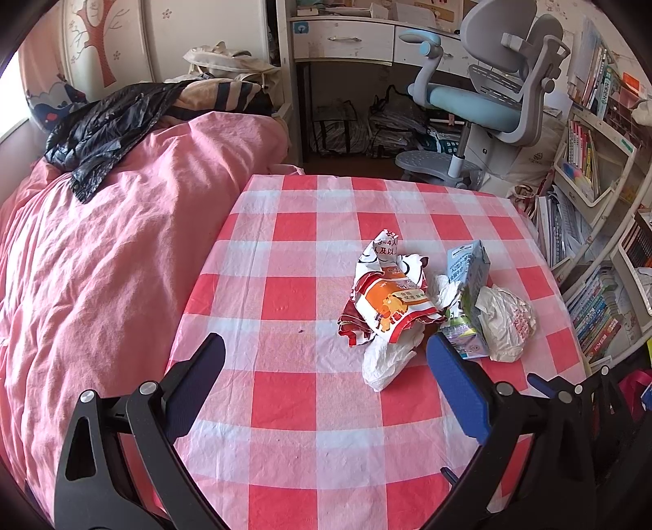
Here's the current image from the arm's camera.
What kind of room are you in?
I'm in a bedroom that also has a desk and bookshelves.

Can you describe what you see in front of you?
I see crumpled wrappers, a box and wadded white material on a checked cloth, with a pink-covered bed to the left, a desk and swivel chair behind, and shelves of books to the right.

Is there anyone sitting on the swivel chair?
No, the chair is empty.

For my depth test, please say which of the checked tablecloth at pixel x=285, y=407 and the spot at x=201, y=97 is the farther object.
The spot at x=201, y=97 is the more distant one.

